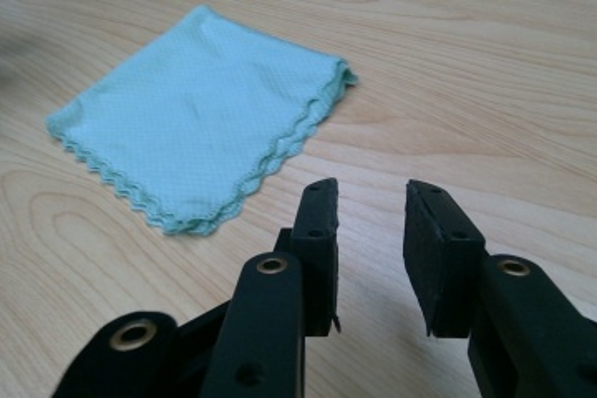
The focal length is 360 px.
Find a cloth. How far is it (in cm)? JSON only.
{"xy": [188, 125], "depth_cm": 18.8}
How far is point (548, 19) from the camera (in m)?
0.209
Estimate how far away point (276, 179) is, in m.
0.162
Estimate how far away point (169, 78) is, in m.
0.211
